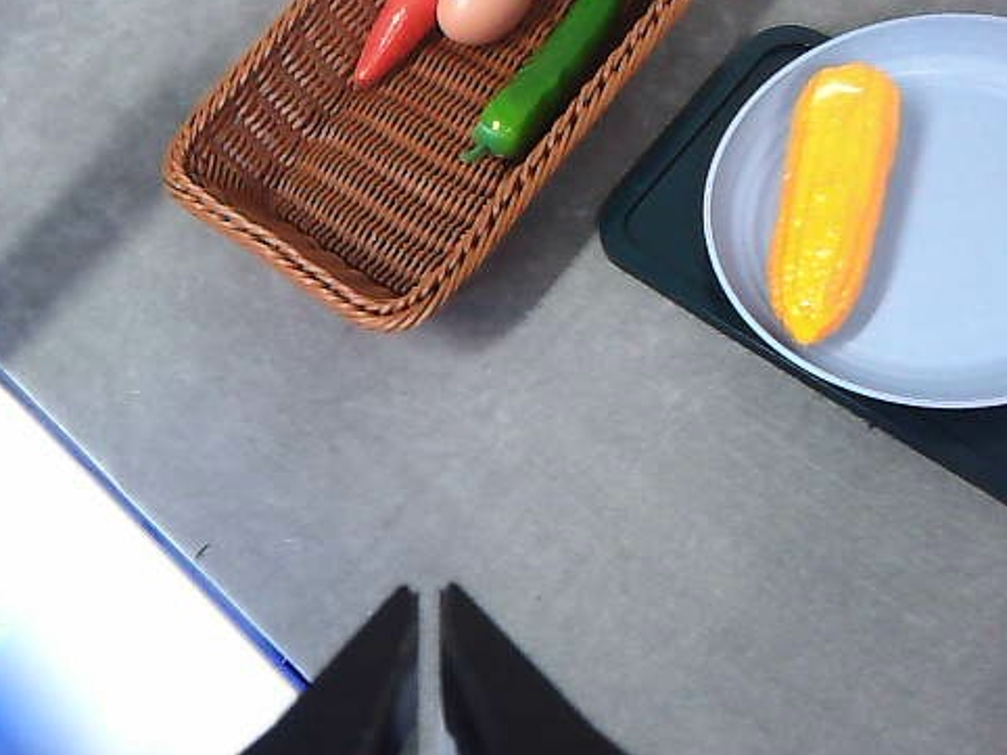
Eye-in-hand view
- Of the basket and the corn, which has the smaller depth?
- The corn
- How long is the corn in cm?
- 13.2 centimeters
